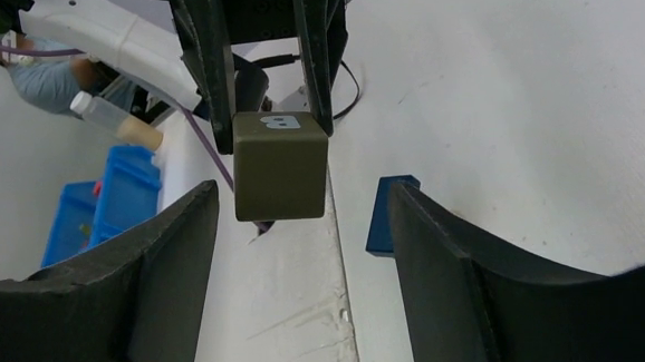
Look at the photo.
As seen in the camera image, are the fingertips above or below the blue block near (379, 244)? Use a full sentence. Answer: In the camera image, the fingertips are above the blue block near (379, 244).
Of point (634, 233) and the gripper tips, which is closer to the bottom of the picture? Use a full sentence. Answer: Point (634, 233) is closer to the bottom edge than the gripper tips.
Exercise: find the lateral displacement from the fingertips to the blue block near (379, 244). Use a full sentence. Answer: The arm's lateral step to align the jaws with the blue block near (379, 244) is 5.1cm to the right.
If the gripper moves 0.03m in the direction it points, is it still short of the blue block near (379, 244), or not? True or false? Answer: True.
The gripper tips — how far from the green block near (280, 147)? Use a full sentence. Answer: From the fingertips, the distance to the green block near (280, 147) comes to 2.1cm.
